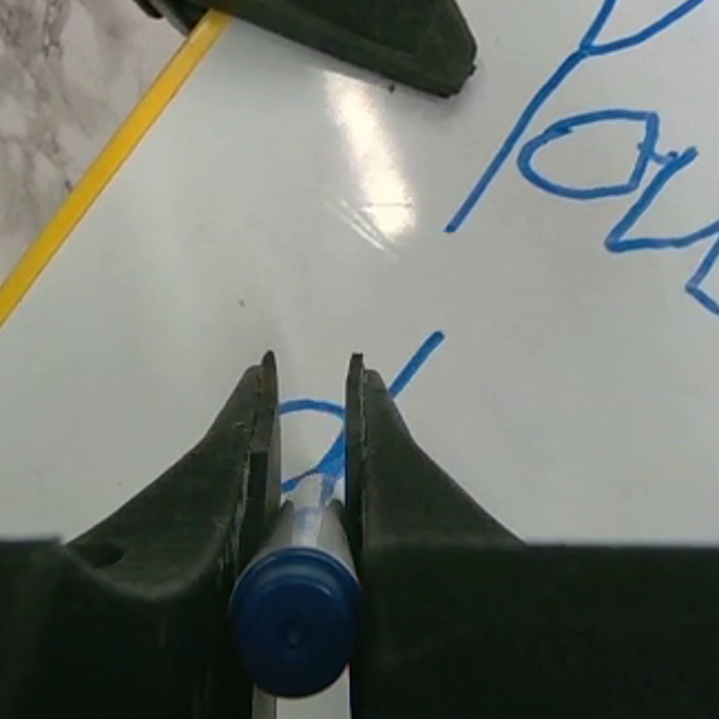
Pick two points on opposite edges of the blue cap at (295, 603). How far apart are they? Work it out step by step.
Real span ≈ 1.1 cm
Edges: (295, 547), (295, 695)
Span in the image = 695 − 547 = 148 px
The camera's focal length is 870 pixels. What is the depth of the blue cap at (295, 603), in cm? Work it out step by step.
Depth = focal length × real span ÷ span in the image = 870 × 1.1 ÷ 148 = 6.5 cm
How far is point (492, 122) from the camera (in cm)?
19.9
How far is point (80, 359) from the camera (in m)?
0.203
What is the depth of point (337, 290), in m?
0.199
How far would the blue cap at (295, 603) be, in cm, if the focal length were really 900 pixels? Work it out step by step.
Depth = focal length × real span ÷ span in the image = 900 × 1.1 ÷ 148 = 6.7 cm
